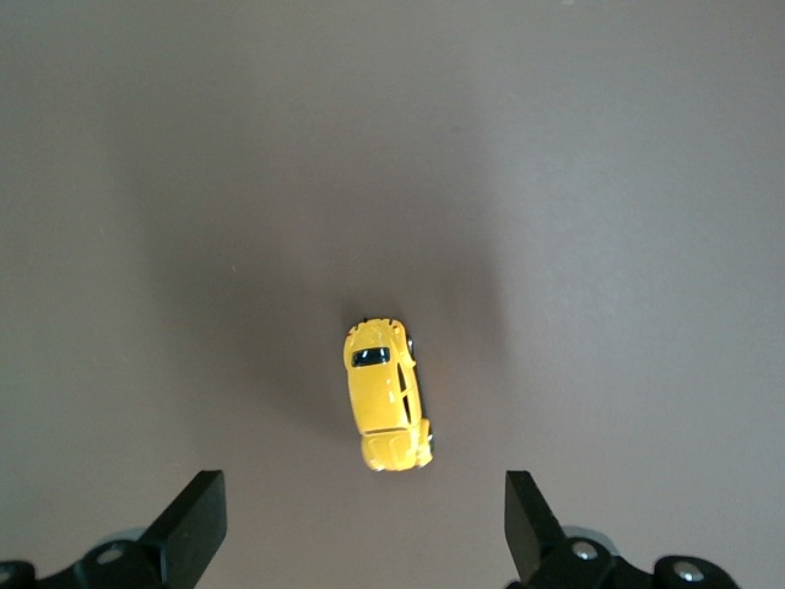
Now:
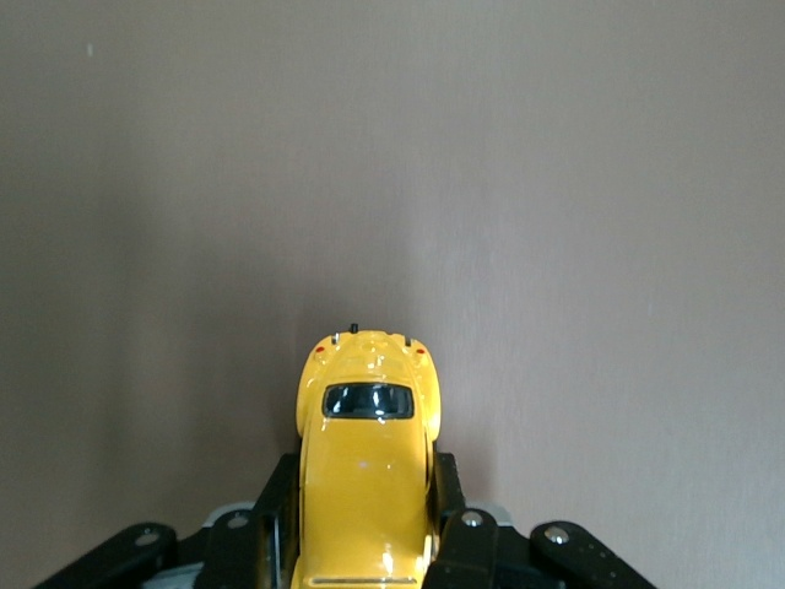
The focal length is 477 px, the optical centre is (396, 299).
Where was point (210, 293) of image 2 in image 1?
[313, 373]
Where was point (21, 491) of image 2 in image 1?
[258, 465]
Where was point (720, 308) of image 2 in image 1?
[574, 346]
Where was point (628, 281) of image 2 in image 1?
[518, 339]
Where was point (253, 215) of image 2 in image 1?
[323, 334]
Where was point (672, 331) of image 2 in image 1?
[547, 362]
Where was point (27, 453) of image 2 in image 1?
[256, 450]
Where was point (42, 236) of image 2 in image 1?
[236, 357]
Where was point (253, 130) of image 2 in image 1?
[313, 292]
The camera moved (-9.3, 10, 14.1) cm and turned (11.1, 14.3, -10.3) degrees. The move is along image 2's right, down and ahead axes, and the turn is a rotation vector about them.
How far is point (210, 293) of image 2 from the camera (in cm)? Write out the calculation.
Same point in image 1: (313, 373)
Lens distortion: small
With the camera's turn undone = (313, 373) rotated by (-11.1, -14.3, 10.3) degrees = (151, 452)
Disparity in y = 452 - 293 = 159 px
Pixels from centre = 452 - 299 = 153 px
Depth = (focal length · move down - pixels from centre · move ahead) / disparity = (477 · 10 - 153 · 14.1) / 159 = (4770 - 2157.3) / 159 = 2612.7 / 159 = 16.4 cm
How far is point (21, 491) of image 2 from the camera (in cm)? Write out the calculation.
Same point in image 1: (258, 465)
Lens distortion: small
With the camera's turn undone = (258, 465) rotated by (-11.1, -14.3, 10.3) degrees = (49, 561)
Disparity in y = 561 - 491 = 70 px
Pixels from centre = 561 - 299 = 262 px
Depth = (focal length · move down - pixels from centre · move ahead) / disparity = (477 · 10 - 262 · 14.1) / 70 = (4770 - 3694.2) / 70 = 1075.8 / 70 = 15.4 cm
